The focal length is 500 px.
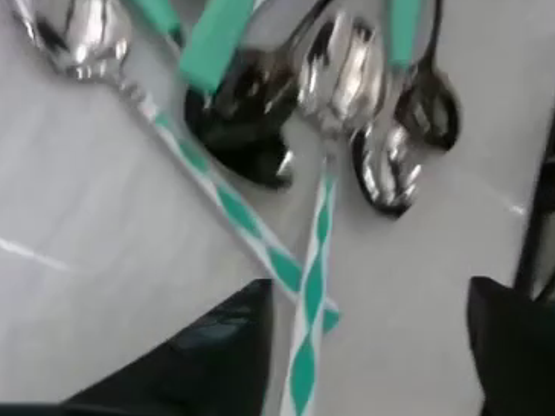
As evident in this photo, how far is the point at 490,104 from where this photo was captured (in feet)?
0.910

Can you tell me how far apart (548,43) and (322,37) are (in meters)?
0.163

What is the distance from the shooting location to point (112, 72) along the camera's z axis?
213 mm

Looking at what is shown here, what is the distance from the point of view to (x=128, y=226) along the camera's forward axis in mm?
207

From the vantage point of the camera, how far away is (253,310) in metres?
0.086

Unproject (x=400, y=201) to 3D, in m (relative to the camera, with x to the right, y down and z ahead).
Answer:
(0.058, -0.003, 0.229)

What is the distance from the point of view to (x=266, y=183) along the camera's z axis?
0.217 meters

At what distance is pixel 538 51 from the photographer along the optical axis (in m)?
0.297

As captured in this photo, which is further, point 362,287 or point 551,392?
point 362,287

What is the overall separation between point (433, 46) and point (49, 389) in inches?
9.59

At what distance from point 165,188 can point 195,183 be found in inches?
0.51

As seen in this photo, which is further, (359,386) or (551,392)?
(359,386)

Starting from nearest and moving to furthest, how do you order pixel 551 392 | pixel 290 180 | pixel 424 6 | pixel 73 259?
pixel 551 392 → pixel 73 259 → pixel 290 180 → pixel 424 6

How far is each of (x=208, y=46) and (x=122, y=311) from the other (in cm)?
11.1

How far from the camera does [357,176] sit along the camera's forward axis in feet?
0.734

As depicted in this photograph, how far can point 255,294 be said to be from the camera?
0.307 feet

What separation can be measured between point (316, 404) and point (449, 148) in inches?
5.55

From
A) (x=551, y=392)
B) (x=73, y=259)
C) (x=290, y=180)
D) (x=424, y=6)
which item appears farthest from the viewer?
(x=424, y=6)

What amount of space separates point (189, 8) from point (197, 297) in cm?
12.8

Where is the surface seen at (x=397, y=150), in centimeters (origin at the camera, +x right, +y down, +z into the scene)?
(5.7, -2.7, 22.9)

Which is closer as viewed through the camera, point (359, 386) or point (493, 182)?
point (359, 386)

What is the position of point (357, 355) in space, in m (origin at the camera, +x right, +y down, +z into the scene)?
(0.038, 0.069, 0.228)

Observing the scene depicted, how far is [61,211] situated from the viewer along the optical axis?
0.200 meters
